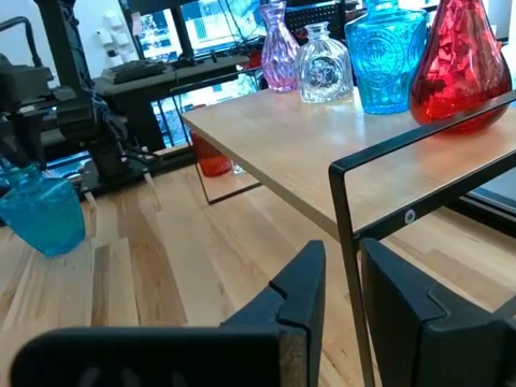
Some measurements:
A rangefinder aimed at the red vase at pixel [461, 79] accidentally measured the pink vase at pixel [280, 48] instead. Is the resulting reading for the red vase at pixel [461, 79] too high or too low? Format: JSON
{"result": "too high"}
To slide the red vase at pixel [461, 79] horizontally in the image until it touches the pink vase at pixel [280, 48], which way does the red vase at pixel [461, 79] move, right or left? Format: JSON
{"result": "left"}
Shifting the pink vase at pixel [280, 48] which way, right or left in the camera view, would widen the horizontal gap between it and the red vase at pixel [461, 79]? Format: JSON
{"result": "left"}
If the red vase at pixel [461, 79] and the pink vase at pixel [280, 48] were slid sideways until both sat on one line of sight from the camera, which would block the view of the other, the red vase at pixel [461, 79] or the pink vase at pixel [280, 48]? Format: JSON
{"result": "the red vase"}
